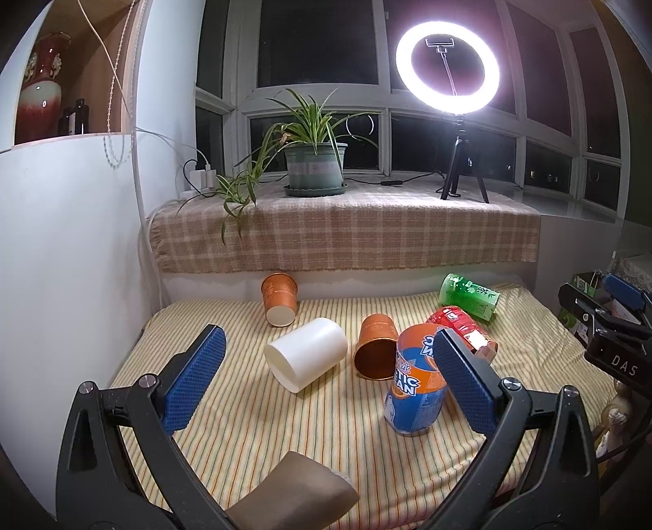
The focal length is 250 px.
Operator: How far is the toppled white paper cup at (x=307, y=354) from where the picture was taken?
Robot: 29 cm.
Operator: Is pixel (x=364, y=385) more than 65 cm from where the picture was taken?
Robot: Nope.
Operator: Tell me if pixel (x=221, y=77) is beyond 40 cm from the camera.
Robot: Yep.
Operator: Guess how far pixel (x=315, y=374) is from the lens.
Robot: 29 cm.
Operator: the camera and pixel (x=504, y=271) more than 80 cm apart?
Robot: Nope.
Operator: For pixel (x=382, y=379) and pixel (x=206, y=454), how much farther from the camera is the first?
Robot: 12 cm.
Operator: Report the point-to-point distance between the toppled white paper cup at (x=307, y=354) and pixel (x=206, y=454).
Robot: 18 cm.
